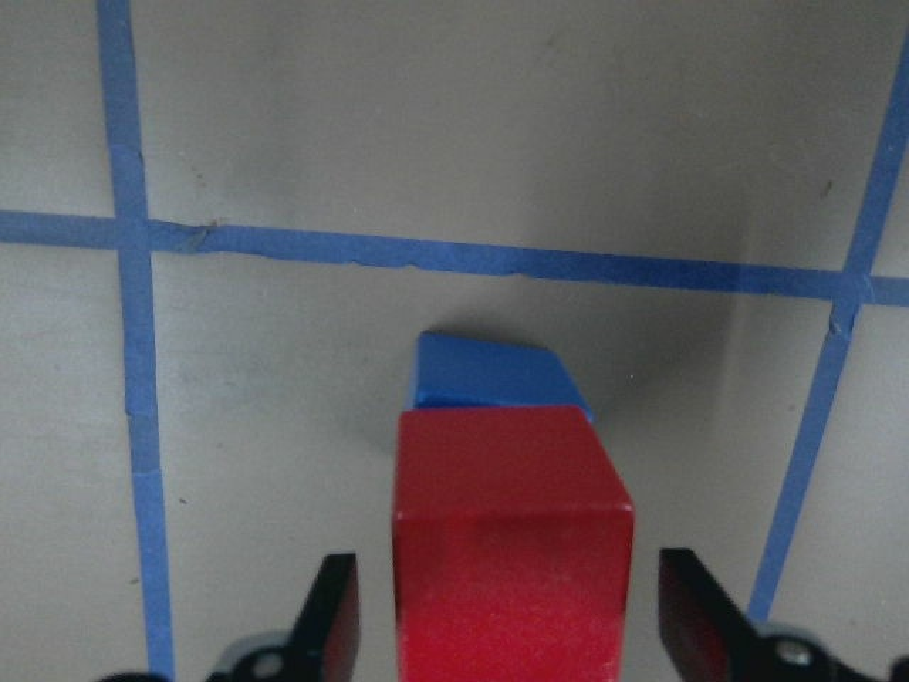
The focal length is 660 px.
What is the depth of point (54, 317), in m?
0.212
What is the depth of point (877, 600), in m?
0.272
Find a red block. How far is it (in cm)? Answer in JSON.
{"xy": [513, 529], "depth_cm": 12.4}
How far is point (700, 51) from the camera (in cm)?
19.8
